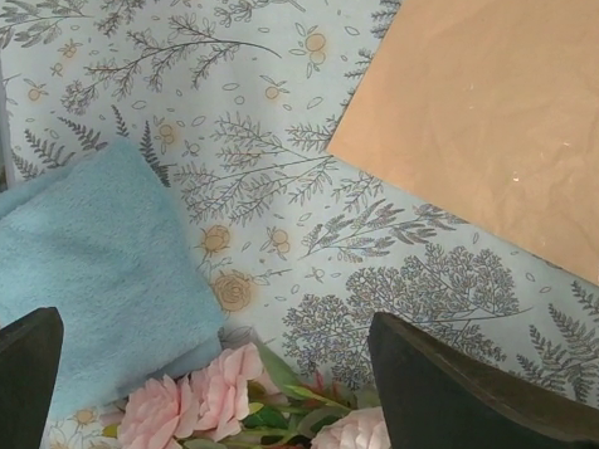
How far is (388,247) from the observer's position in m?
0.371

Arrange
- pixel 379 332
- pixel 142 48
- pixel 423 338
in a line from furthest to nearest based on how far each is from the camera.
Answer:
pixel 142 48 > pixel 379 332 > pixel 423 338

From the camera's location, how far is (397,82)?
1.193 ft

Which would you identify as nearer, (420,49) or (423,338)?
(423,338)

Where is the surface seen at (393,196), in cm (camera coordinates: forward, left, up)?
(36.9, -6.0, 1.8)

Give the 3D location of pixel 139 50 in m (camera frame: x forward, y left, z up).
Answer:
(0.375, 0.113, 0.122)

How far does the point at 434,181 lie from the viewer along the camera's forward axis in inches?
14.38

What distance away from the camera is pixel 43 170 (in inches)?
15.17

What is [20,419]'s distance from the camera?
109mm

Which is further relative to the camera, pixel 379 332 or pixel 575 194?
pixel 575 194

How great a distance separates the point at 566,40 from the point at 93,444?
16.82 inches

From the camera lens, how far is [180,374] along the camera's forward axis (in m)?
0.360

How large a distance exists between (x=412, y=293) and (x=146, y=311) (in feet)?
0.581

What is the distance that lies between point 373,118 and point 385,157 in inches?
1.05

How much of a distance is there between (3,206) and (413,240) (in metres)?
0.290

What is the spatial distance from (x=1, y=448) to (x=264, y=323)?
28.4 centimetres

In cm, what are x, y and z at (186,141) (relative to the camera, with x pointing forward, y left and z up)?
(37.6, 8.0, 5.8)

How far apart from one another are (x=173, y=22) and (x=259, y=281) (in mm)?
190

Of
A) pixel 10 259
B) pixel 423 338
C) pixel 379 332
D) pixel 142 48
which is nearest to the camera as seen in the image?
pixel 423 338

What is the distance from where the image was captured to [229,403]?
330mm

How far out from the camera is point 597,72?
354 millimetres

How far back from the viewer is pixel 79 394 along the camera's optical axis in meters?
0.346
